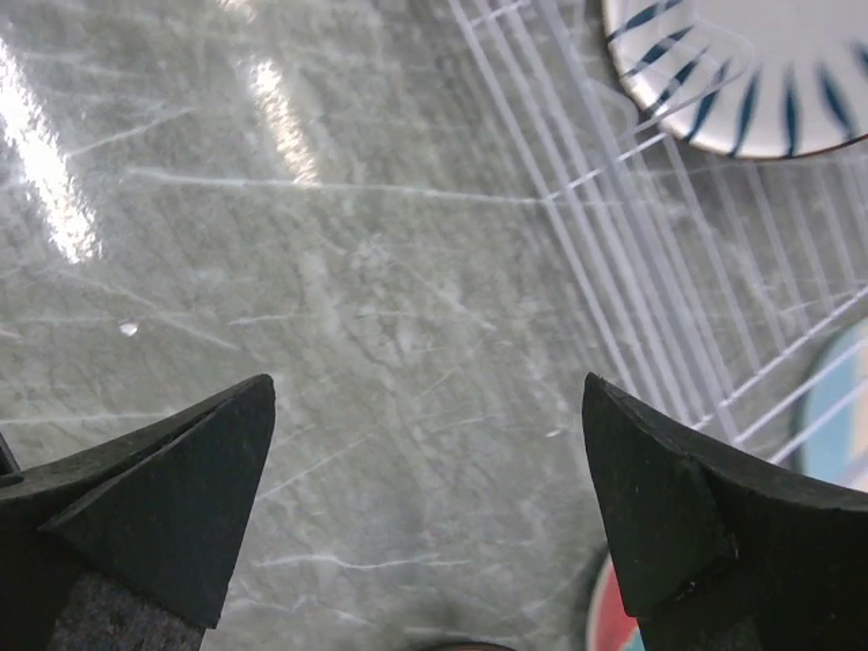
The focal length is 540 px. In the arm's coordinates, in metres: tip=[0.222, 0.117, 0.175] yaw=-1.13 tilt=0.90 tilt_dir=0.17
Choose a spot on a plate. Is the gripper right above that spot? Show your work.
Plate: at (742, 77)
Spot straight below the gripper: (344, 349)
Error right in the image ≈ 0.228 m
Error up in the image ≈ 0.164 m
Image right, in the arm's axes = (cos(yaw), sin(yaw)) = (cos(-1.13), sin(-1.13)) = (0.427, -0.904)
Image up, in the arm's axes = (-sin(yaw), cos(yaw)) = (0.904, 0.427)
Move = error right × image right + error up × image up = 0.228 × (0.427, -0.904) + 0.164 × (0.904, 0.427) = (0.246, -0.136) m
Goal = tip + move = (0.222, 0.117) + (0.246, -0.136) = (0.468, -0.019) m
Distance to move = √(0.246² + (-0.136)²) = 0.281 m
Lined up (within 0.02 m)? 0.281 ≥ 0.02, so no
